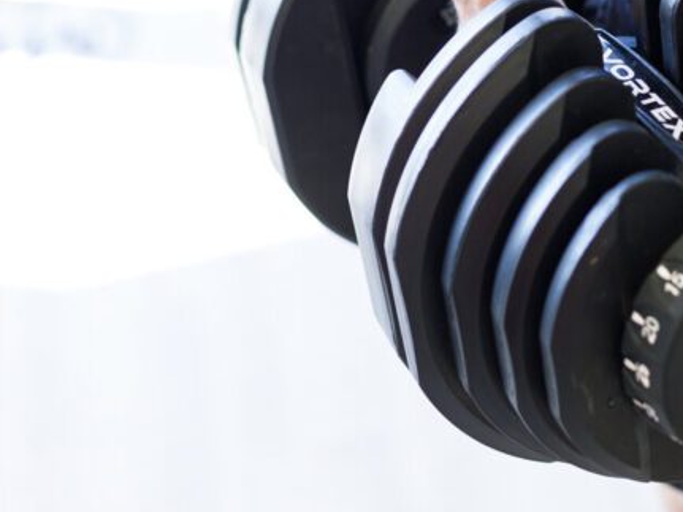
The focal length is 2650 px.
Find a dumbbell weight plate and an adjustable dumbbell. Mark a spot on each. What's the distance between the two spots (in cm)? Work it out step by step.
Dumbbell weight plate: at (449, 184), depth ≈ 121.5 cm
Adjustable dumbbell: at (577, 183), depth ≈ 118.8 cm
Offset in the image plane ≈ 5.9 cm
Depth offset = 121.5 - 118.8 = 2.7 cm
Distance = sqrt(offset in the image plane^2 + depth offset^2) = sqrt(5.9^2 + 2.7^2) = 6.5 cm
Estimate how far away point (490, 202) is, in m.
1.20
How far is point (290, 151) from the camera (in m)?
1.45
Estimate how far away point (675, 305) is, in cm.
118.5
